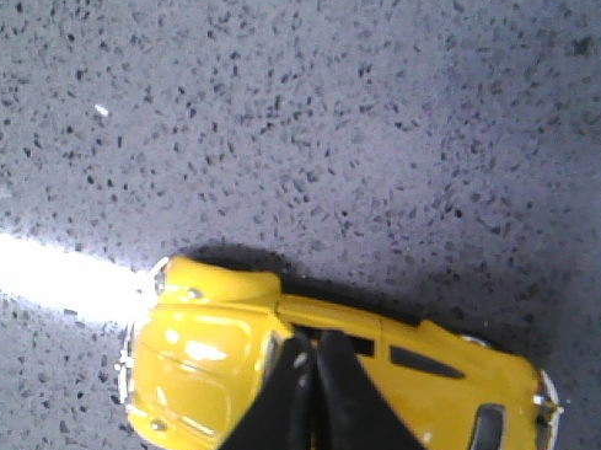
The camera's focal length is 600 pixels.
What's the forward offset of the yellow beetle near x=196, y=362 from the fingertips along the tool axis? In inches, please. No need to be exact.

1 inch.

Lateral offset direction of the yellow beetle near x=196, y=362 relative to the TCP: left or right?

Left.

